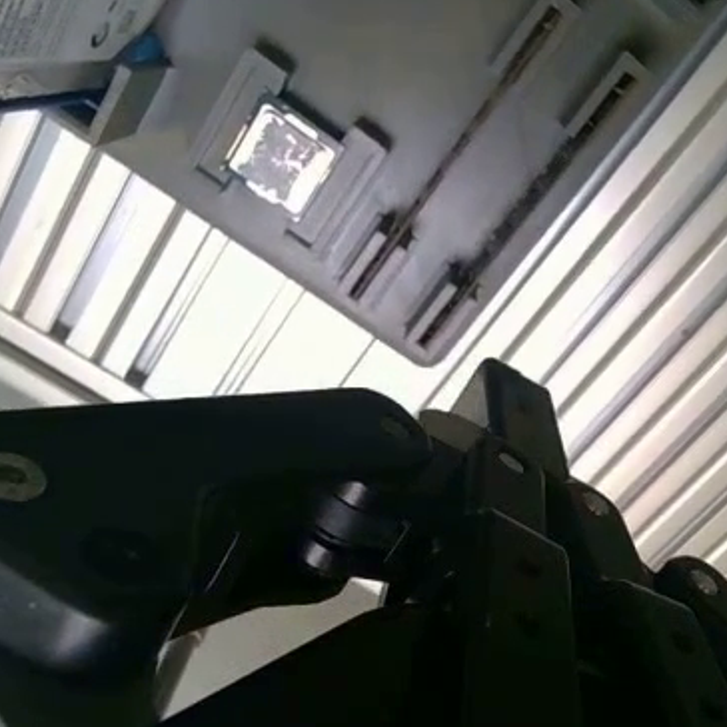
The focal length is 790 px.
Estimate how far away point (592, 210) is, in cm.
34.2
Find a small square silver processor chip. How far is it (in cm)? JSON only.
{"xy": [282, 156], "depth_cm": 31.5}
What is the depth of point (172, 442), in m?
0.091
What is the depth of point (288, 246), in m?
0.337
